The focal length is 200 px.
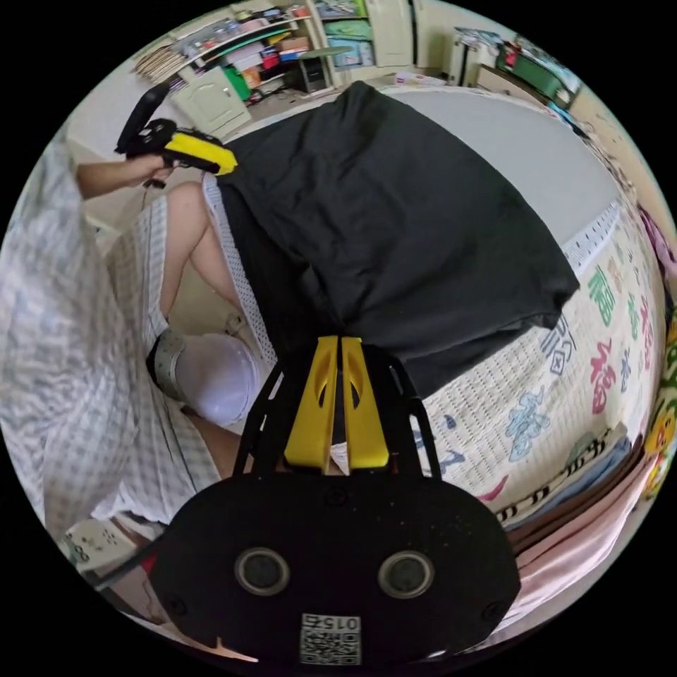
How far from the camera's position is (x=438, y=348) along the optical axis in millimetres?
200

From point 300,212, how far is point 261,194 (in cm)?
8.2

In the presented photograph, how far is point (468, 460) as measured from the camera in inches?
8.19

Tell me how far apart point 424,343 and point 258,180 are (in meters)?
0.336

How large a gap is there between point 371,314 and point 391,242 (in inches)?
3.50

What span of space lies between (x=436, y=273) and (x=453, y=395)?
149mm

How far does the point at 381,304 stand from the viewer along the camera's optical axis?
20.9cm

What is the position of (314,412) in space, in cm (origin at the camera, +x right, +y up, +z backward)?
(-1.0, -2.6, -7.5)

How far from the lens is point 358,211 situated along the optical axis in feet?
0.698

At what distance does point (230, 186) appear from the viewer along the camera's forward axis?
251 mm

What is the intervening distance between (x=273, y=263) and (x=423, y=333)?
0.203m

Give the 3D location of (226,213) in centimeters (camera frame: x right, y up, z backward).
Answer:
(-19.5, 22.3, -26.2)

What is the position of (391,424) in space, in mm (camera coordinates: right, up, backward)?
(19, -29, -70)

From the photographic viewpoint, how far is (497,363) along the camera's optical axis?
0.215 metres

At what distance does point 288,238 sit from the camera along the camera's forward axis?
223 mm

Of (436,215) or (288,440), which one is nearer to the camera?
(288,440)

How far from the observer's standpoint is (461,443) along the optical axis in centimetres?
21.2

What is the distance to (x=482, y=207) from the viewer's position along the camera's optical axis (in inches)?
7.36

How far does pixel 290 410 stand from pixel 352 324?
5.91 inches

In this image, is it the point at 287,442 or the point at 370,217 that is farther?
the point at 370,217
